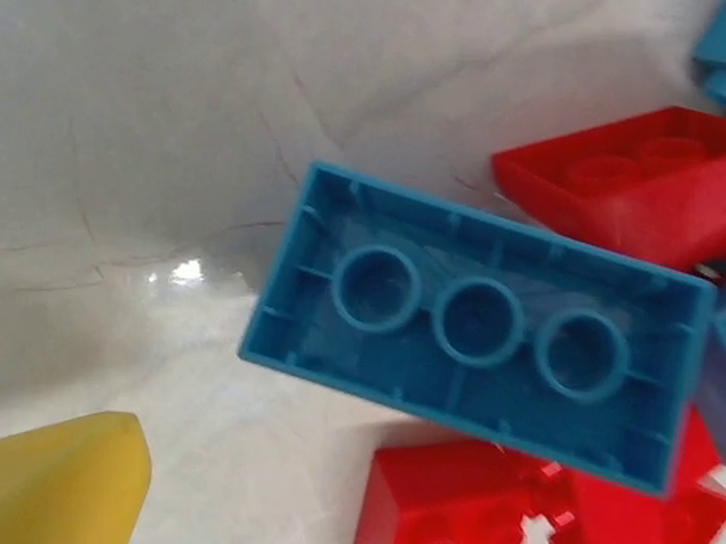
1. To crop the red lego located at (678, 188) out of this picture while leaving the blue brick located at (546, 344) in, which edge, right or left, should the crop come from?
right
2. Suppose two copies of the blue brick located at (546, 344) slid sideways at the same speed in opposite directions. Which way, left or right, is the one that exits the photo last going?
left
